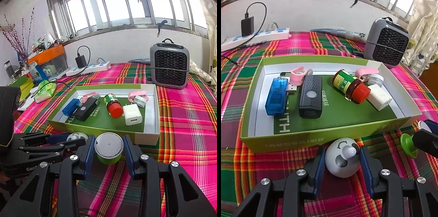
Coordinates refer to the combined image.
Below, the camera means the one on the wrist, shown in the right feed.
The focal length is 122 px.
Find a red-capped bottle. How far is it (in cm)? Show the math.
Position in the image: (351, 86)
Edges: (336, 73), (364, 100)
Span in the image = sqrt((364 - 336)**2 + (100 - 73)**2) = 39 px
True span ~ 5.9 cm
Distance from the camera = focal length * true span / span in the image = 122 * 5.9 / 39 = 18.5 cm
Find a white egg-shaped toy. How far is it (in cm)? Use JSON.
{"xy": [342, 159], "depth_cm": 10.7}
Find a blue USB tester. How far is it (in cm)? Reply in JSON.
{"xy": [276, 97], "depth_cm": 12.3}
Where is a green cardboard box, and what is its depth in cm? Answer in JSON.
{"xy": [306, 139], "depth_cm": 11.0}
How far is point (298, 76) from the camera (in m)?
0.153
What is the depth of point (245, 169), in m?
0.090
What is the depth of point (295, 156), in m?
0.118
